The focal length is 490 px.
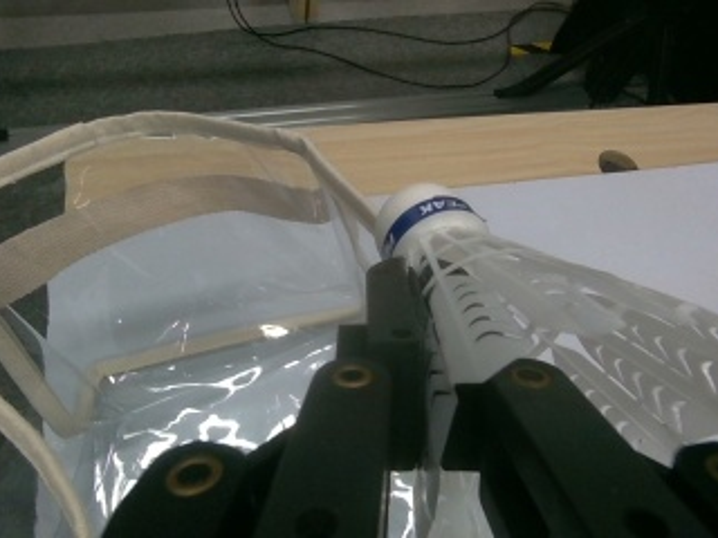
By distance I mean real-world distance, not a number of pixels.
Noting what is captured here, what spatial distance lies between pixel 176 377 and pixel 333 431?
0.300 metres

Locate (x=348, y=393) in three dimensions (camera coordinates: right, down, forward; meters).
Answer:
(-0.001, 0.018, 0.069)

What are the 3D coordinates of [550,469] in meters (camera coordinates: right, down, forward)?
(0.022, 0.023, 0.054)

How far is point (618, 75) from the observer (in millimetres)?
1487

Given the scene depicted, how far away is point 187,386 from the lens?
33.0 centimetres

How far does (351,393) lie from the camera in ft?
0.228

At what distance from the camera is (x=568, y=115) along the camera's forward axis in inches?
22.02

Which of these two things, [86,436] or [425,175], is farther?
[425,175]

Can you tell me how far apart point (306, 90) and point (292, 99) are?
0.177 ft

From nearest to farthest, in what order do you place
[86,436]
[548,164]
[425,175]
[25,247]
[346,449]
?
1. [346,449]
2. [25,247]
3. [86,436]
4. [425,175]
5. [548,164]

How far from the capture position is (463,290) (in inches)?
3.97

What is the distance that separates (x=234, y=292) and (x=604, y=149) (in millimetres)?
440

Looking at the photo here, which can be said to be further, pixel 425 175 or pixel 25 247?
pixel 425 175

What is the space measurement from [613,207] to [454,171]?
0.160m

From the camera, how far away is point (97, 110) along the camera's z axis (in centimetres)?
121.8

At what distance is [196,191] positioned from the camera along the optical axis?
0.930 feet

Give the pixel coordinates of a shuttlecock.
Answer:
(519,288)

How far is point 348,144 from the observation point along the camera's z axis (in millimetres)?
482
